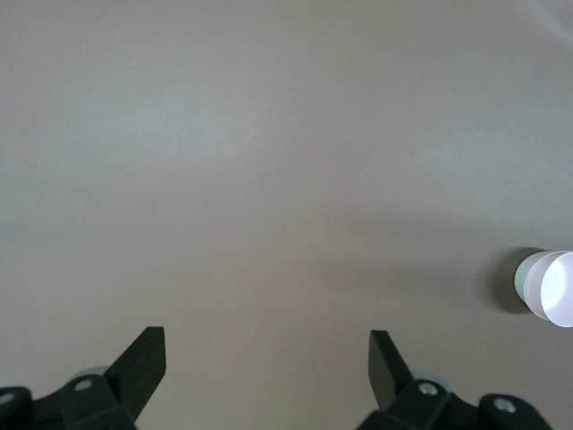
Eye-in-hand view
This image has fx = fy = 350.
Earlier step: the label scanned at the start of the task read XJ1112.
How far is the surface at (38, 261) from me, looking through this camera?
609 millimeters
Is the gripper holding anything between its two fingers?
No, nothing
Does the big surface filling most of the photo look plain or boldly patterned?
Plain
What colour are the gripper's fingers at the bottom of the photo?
Black
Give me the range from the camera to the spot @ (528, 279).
543 millimeters
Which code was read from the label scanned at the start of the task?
XJ1112
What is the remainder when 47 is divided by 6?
The remainder is 5.
